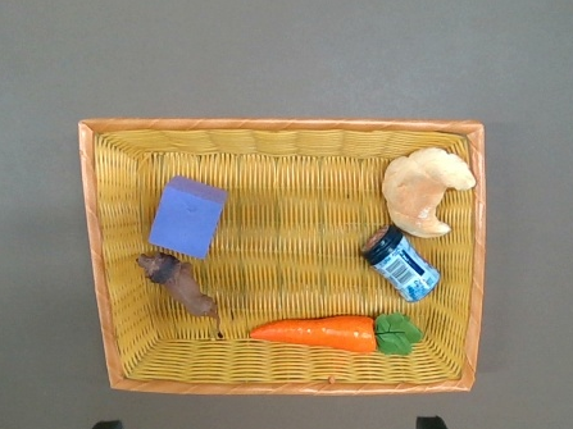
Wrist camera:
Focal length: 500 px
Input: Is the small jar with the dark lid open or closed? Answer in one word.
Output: Closed
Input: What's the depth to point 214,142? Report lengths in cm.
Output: Along the camera's viewing axis, point 214,142 is 51.7 cm out.
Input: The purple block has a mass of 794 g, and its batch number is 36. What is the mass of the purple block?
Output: The purple block has a mass of 794 g.
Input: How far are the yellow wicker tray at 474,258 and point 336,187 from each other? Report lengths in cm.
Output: The yellow wicker tray at 474,258 and point 336,187 are 16.5 cm apart.
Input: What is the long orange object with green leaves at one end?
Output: A carrot, possibly a toy
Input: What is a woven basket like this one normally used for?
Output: Holding or carrying things
